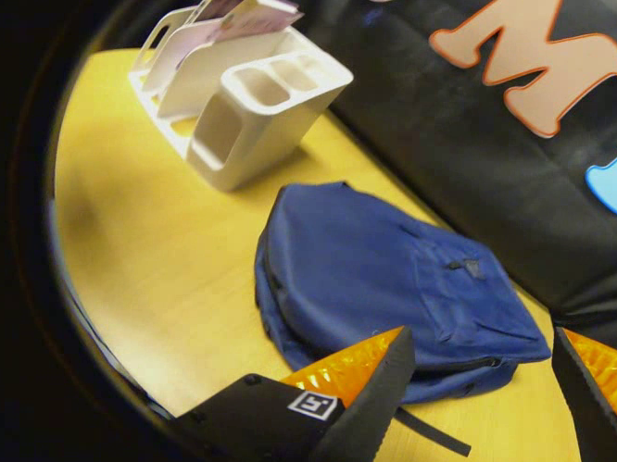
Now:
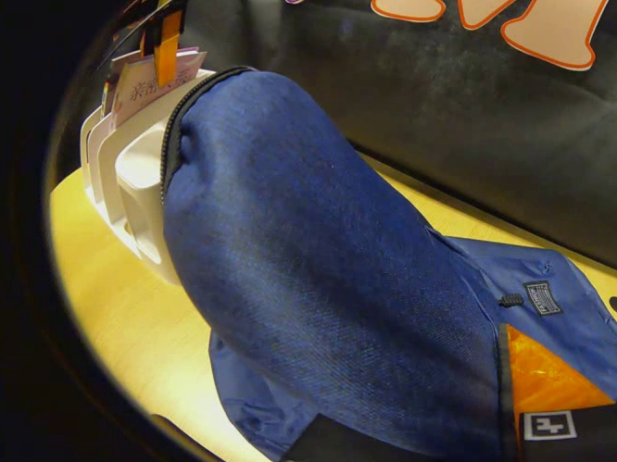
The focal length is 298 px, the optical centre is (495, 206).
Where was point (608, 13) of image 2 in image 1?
[582, 102]
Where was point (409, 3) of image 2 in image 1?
[456, 46]
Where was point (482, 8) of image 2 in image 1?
[501, 72]
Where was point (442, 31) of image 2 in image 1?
[467, 78]
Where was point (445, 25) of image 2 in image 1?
[471, 74]
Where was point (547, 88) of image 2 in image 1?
[517, 142]
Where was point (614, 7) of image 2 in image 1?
[588, 99]
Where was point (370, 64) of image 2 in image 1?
[402, 77]
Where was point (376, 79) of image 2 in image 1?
[401, 90]
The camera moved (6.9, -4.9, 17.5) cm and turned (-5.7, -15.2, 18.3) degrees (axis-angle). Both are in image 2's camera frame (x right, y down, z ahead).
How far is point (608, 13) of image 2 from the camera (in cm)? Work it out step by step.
Match in image 1: (582, 102)
Lens distortion: too large to triangulate
Depth ≈ 36.1 cm
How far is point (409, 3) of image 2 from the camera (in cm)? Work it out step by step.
Match in image 1: (456, 46)
Lens distortion: too large to triangulate
Depth ≈ 37.8 cm
